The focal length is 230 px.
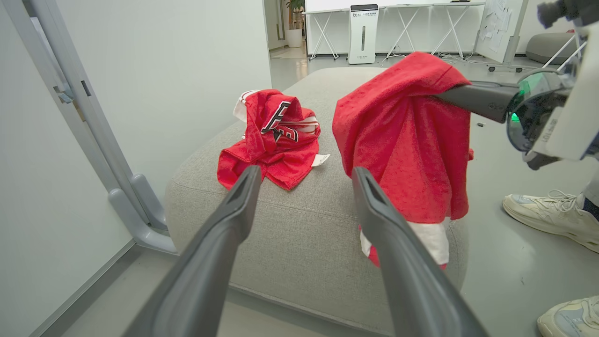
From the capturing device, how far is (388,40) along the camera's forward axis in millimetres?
2764

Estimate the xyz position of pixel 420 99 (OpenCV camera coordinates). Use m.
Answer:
(0.105, -0.054, 0.197)

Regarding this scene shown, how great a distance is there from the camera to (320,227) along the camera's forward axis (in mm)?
326

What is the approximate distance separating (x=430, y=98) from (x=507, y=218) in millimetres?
728

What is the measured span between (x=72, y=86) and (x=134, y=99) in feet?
0.445

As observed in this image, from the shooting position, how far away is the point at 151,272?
1.962 feet

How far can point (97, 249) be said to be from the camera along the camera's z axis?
527mm

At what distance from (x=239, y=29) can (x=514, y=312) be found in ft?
4.037

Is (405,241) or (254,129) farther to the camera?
(254,129)

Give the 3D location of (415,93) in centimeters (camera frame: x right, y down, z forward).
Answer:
(9.6, -5.7, 18.9)

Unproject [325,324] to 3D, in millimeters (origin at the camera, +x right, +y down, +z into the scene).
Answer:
(53, 335, 464)

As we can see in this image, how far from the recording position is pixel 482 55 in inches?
82.24

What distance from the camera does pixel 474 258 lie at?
22.36 inches

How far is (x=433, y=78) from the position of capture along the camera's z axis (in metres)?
0.178

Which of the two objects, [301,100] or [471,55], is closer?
[301,100]

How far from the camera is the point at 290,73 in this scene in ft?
9.534

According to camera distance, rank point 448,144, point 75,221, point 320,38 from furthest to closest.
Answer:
point 320,38 → point 75,221 → point 448,144

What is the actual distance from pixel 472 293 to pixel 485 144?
810mm

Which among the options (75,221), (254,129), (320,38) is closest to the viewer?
(254,129)

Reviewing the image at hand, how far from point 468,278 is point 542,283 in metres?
0.170

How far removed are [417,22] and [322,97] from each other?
8.309ft

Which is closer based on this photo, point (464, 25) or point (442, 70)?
point (442, 70)

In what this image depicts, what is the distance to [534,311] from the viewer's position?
45.2 centimetres
